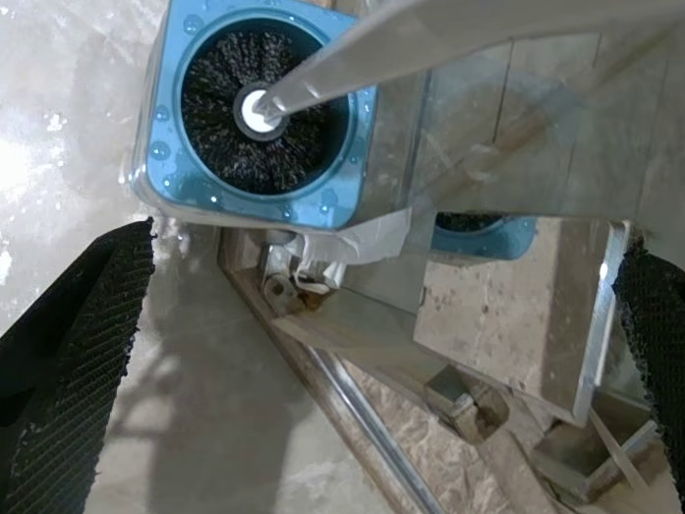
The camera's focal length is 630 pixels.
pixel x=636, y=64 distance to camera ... 54.7 centimeters
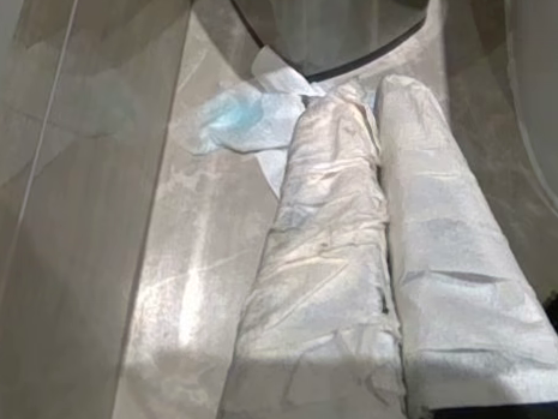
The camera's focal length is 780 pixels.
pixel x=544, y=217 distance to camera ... 76.8 centimeters
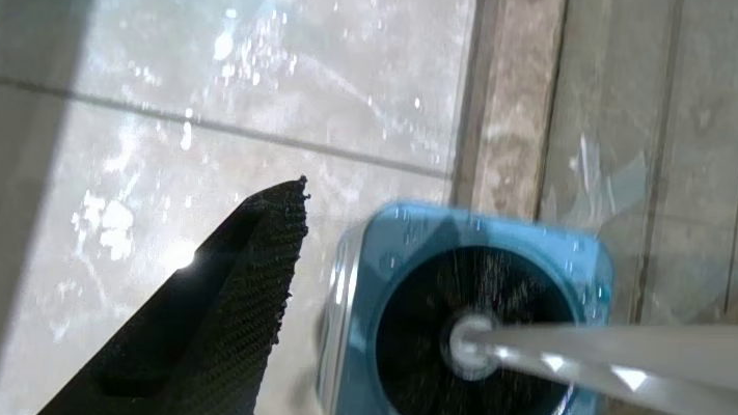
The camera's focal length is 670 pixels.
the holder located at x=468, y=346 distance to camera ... 23.8 centimeters
